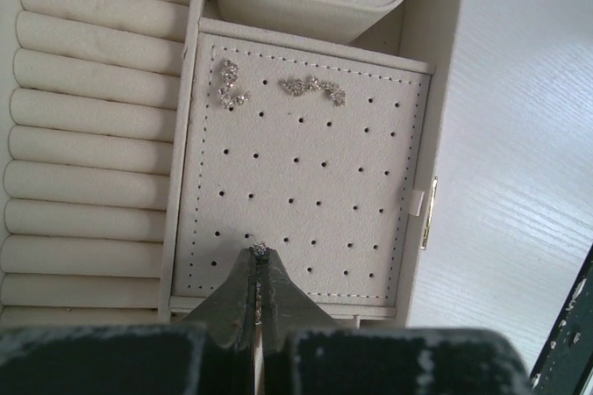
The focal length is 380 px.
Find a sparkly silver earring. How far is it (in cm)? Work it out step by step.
Position in the image: (296, 87)
Opposite edges: (281, 81), (345, 95)
Apparent size = √((345 − 281)² + (95 − 81)²) = 66 px
True size ≈ 2.6 cm
Depth = focal length × true size / apparent size = 380 × 2.6 / 66 = 15.0 cm
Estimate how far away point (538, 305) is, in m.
0.279
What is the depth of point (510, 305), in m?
0.273
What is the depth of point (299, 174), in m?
0.153
